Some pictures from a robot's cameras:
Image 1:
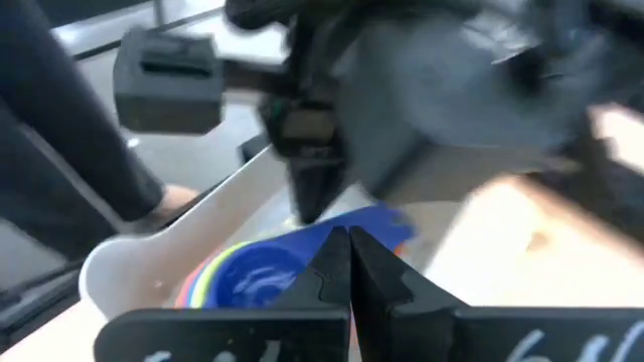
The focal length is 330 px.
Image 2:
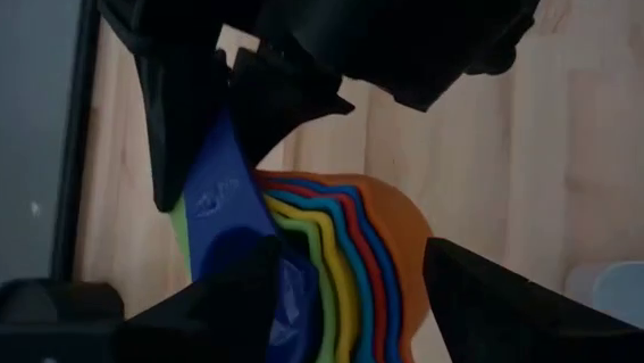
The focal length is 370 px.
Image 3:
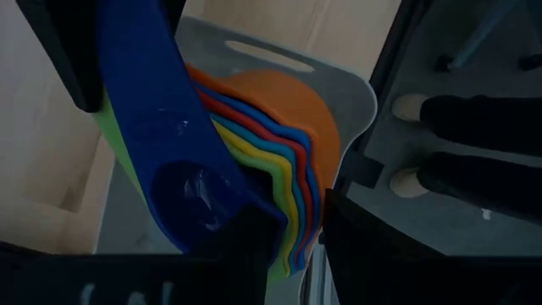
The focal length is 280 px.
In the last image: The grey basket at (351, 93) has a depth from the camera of 7.2 in.
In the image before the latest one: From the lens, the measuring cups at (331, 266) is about 4.0 in away.
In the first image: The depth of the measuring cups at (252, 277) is 6.9 in.
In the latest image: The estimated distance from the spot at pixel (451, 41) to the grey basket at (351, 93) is 44.9 in.
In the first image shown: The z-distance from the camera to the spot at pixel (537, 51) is 3.9 in.
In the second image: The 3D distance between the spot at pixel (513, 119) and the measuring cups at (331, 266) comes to 12.5 in.
